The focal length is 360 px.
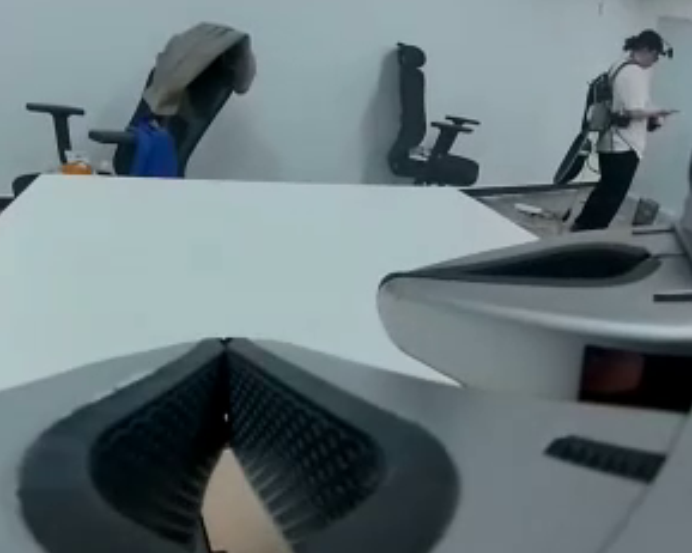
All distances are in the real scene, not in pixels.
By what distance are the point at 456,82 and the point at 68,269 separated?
118.80 inches

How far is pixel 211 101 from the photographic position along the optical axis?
46.48 inches

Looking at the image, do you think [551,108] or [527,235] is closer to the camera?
[527,235]

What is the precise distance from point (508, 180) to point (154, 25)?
3.394m

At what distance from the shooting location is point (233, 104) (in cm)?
185.8

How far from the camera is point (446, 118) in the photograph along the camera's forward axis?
2.668 m

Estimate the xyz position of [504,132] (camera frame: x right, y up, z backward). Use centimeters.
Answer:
(150.0, 120.5, -320.9)

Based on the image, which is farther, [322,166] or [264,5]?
[322,166]

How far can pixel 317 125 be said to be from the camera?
7.302ft

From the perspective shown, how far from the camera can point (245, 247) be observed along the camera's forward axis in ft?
1.373

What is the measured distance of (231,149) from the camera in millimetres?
2007

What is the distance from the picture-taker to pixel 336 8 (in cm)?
185.5

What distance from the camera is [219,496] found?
19.3cm

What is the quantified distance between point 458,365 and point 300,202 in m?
0.472

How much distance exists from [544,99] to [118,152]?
3.813 m

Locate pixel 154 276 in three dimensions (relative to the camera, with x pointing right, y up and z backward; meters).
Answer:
(-0.185, -0.008, -0.331)

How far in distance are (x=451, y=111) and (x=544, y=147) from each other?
151.1 centimetres

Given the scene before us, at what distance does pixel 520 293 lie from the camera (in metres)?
0.111

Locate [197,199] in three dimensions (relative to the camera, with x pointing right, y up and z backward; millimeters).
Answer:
(-214, 106, -494)

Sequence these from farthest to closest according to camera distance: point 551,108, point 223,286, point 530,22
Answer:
1. point 551,108
2. point 530,22
3. point 223,286

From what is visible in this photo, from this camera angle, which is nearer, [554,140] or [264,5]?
[264,5]

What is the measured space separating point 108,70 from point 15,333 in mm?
1853

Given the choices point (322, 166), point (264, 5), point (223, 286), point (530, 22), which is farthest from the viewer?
point (530, 22)
